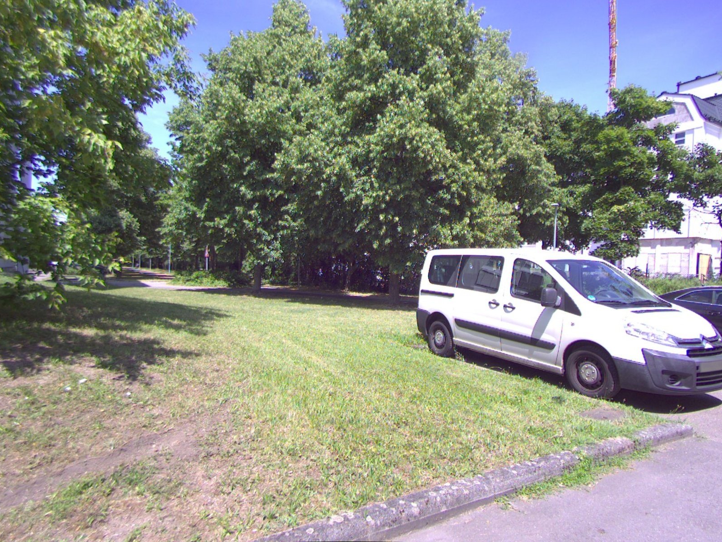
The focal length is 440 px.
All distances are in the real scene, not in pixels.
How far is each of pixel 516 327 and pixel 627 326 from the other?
66.3 inches

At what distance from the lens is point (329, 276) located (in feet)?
114

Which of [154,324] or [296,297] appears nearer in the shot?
[154,324]

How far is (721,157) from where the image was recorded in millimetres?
20717

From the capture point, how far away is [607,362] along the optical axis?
5380mm

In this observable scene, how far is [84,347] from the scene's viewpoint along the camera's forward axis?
443cm

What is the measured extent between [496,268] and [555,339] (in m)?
1.42

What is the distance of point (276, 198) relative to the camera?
18.8m

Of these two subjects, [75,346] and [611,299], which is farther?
[611,299]

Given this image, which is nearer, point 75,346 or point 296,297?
point 75,346

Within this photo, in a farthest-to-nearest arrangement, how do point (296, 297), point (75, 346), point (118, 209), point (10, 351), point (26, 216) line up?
point (118, 209) → point (296, 297) → point (26, 216) → point (75, 346) → point (10, 351)

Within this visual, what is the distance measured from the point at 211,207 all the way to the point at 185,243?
3515cm

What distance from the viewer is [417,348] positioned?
7548 millimetres

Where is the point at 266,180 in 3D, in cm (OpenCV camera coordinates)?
(-400, -365, 1866)

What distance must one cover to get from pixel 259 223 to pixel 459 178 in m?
8.73

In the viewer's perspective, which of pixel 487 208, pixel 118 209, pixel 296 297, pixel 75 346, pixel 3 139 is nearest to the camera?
pixel 75 346

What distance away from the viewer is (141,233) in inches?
1388

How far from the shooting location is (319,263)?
117 ft

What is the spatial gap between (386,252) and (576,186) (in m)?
11.5

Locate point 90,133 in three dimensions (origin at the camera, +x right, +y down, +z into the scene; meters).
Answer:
(-2.20, -1.08, 3.58)

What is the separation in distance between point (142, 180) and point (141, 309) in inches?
80.7

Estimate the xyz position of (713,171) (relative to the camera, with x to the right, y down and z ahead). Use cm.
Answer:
(1325, -358, 1702)

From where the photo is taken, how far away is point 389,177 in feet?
46.6
